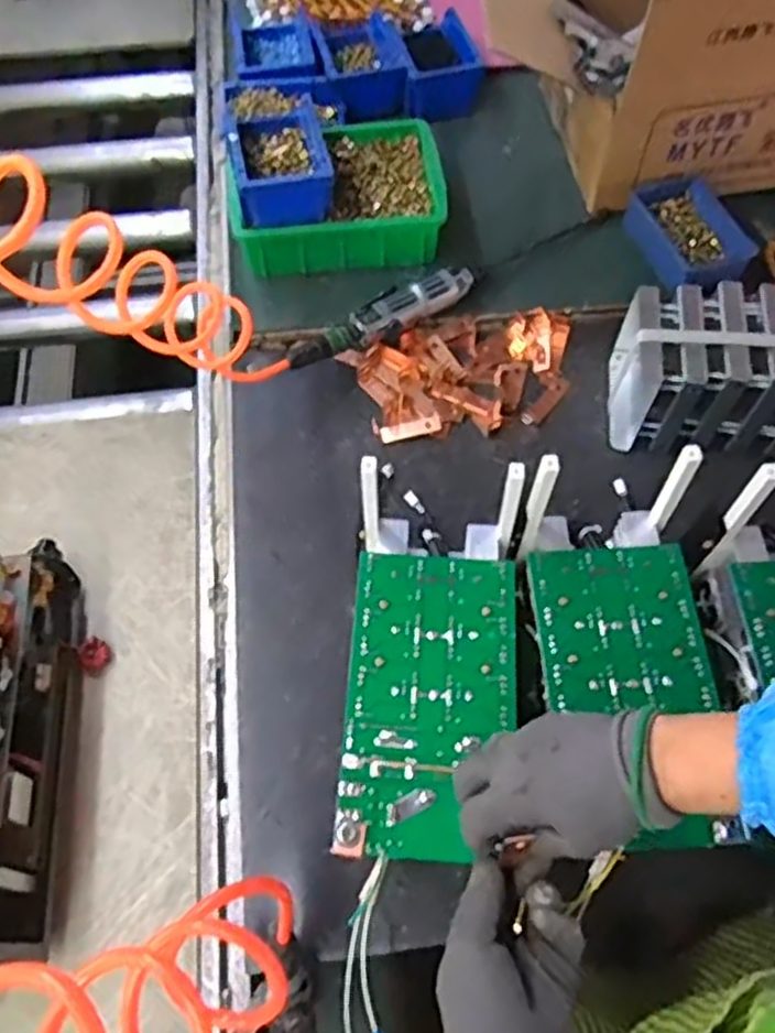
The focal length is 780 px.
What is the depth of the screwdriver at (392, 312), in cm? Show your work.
Edges: (287, 361), (473, 275)
True size across the line of sight ~ 23.0 cm
Apparent size = sqrt((473 - 287)**2 + (361 - 275)**2) = 205 px
Depth = focal length * true size / apparent size = 780 * 23.0 / 205 = 87.5 cm
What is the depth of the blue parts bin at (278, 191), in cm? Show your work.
Edges: (301, 101), (321, 221)
True size across the line of sight ~ 13.9 cm
Apparent size = sqrt((321 - 301)**2 + (221 - 101)**2) = 122 px
Depth = focal length * true size / apparent size = 780 * 13.9 / 122 = 88.9 cm
